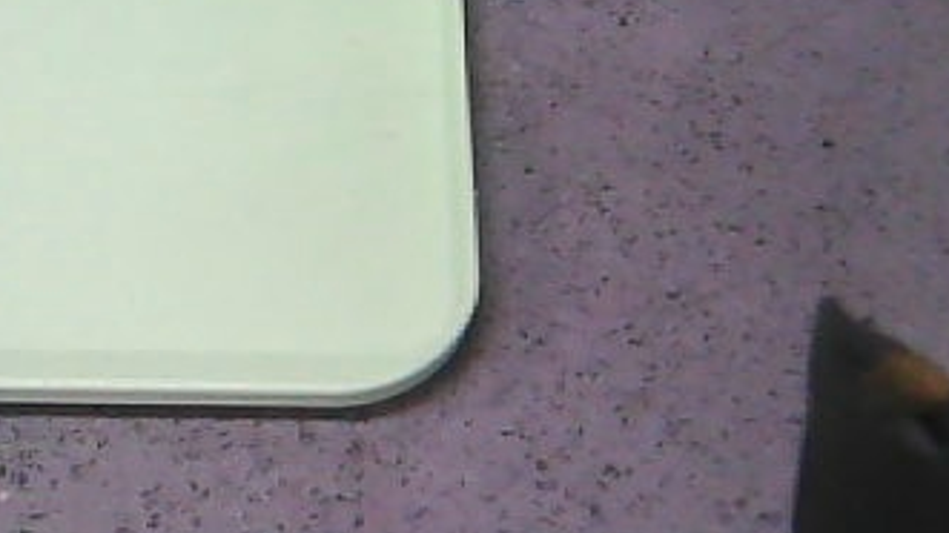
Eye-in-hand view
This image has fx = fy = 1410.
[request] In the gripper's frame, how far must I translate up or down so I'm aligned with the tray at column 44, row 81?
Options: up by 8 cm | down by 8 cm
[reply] down by 8 cm
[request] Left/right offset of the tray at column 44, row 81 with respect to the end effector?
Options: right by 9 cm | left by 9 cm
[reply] left by 9 cm
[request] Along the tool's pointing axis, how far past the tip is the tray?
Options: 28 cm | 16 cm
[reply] 28 cm
